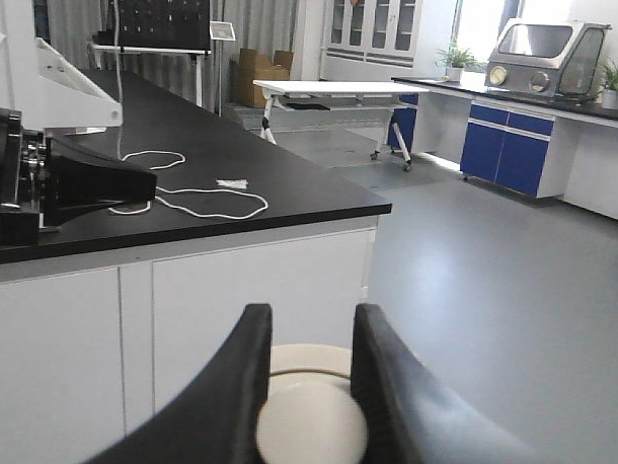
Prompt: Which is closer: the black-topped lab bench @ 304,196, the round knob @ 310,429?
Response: round knob

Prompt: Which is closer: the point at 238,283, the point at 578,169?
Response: point at 238,283

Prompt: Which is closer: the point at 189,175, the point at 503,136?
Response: point at 189,175

